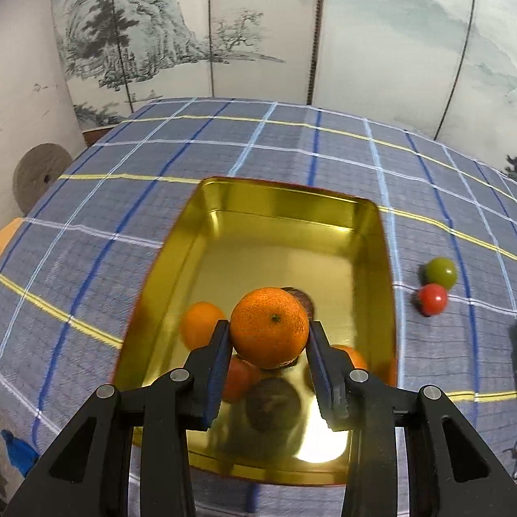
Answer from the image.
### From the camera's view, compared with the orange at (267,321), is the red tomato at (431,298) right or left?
Right.

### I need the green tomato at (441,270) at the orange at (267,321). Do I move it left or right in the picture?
Left.

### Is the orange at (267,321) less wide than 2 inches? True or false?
True.

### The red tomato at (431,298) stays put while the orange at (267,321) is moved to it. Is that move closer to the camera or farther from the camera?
Farther.

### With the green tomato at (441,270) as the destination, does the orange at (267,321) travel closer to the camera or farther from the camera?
Farther.

